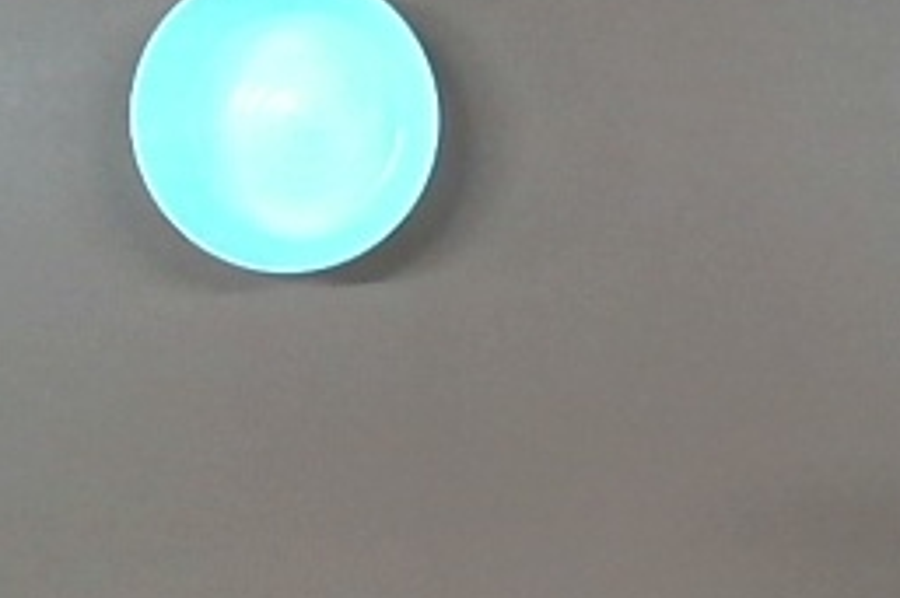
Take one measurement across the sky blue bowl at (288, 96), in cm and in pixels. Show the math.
Physical size ≈ 12.1 cm
Edge pixels: (131, 117), (439, 117)
Size in pixels = 439 - 131 = 308 px
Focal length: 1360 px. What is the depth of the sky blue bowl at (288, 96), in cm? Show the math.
Distance = focal length · physical size / size in pixels = 1360 · 12.1 / 308 = 53.4 cm
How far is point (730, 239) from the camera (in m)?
0.574
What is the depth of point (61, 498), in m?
0.579
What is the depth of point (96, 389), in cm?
57.6
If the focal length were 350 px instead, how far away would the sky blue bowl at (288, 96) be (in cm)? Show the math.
Distance = focal length · physical size / size in pixels = 350 · 12.1 / 308 = 13.8 cm
